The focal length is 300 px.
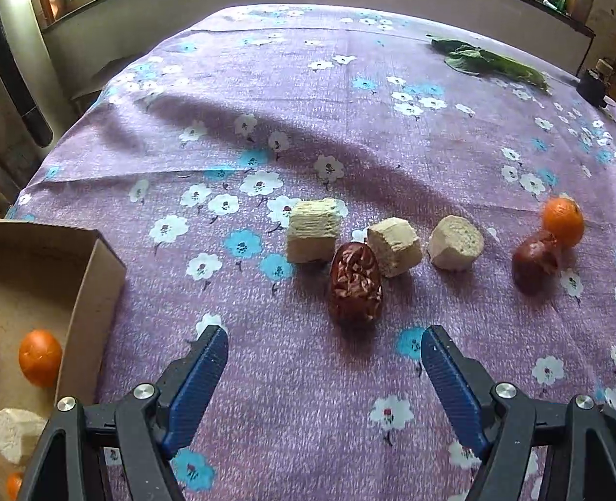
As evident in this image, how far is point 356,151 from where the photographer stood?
0.18 m

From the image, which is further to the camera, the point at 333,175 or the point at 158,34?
the point at 158,34

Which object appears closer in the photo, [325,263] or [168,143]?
[325,263]

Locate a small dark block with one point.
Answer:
(592,85)

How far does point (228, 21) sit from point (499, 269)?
53.2cm

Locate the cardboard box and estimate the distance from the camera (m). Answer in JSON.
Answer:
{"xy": [100, 261], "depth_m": 0.130}

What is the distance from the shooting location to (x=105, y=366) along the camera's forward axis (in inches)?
5.28

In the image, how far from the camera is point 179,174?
20.0 centimetres

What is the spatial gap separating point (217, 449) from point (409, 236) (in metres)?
0.14

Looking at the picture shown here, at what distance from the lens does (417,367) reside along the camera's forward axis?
0.440 feet

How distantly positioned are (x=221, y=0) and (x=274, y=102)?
111.5cm

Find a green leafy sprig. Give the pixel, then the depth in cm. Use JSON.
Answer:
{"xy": [487, 61], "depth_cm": 28.7}

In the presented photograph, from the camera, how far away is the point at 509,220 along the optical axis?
0.576 ft

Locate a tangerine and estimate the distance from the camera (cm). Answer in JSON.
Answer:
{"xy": [563, 221], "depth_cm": 14.7}

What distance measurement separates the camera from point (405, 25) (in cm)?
37.8

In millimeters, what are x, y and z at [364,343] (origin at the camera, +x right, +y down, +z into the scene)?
(28, 46, 141)

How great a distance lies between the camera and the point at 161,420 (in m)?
0.06

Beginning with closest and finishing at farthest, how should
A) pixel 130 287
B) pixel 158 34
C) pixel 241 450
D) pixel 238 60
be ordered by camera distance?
1. pixel 241 450
2. pixel 130 287
3. pixel 238 60
4. pixel 158 34

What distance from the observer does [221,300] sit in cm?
15.5

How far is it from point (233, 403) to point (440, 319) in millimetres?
113

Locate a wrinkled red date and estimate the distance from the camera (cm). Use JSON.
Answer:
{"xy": [356, 284], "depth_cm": 13.4}

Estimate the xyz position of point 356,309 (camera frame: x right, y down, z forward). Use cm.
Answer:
(2.1, 2.6, 13.0)
